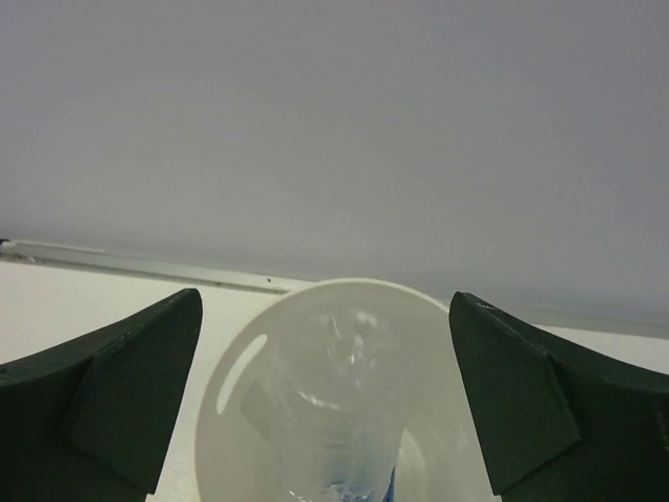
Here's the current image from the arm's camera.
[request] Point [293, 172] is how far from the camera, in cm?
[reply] roughly 42.8 centimetres
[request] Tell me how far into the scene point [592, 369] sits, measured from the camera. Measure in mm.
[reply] roughly 78 millimetres
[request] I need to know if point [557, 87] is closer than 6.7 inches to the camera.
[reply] no
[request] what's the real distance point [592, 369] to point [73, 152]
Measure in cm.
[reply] roughly 53.1 centimetres
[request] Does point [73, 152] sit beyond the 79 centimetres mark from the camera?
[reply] no
